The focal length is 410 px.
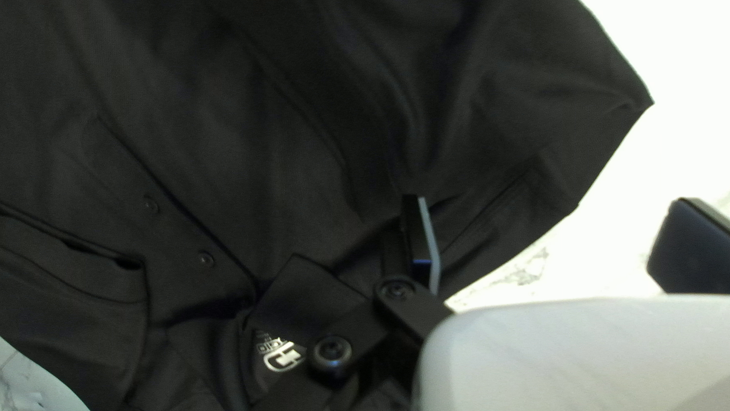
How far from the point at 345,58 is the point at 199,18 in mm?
78

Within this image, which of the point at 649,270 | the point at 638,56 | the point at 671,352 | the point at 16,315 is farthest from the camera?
the point at 16,315

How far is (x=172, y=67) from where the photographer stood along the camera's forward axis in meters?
0.22

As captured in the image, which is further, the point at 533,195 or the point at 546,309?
the point at 533,195

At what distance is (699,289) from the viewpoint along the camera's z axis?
12.6 centimetres

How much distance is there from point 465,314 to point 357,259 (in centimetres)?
18.0

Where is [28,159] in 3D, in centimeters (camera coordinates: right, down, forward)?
(-22.0, -3.6, 26.7)

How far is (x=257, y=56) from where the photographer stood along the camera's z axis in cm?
21.4

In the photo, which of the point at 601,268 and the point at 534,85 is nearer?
the point at 534,85

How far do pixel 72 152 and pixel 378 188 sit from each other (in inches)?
7.70

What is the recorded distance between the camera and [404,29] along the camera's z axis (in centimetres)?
19.5

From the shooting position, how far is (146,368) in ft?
1.12

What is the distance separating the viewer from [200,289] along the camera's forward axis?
0.30 meters

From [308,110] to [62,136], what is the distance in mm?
160

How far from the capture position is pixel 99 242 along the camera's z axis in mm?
293

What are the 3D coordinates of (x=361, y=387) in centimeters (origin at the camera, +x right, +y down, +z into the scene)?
(-0.1, 4.1, 9.9)

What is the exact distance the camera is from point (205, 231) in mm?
271

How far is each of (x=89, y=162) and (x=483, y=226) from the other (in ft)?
0.81

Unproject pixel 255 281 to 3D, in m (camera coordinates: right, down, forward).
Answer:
(-0.077, 0.046, 0.283)

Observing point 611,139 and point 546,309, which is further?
point 611,139

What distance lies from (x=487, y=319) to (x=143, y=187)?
0.822 ft

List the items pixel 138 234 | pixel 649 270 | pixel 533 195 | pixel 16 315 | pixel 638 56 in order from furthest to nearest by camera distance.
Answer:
pixel 16 315
pixel 138 234
pixel 533 195
pixel 638 56
pixel 649 270

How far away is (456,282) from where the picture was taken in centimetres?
24.9
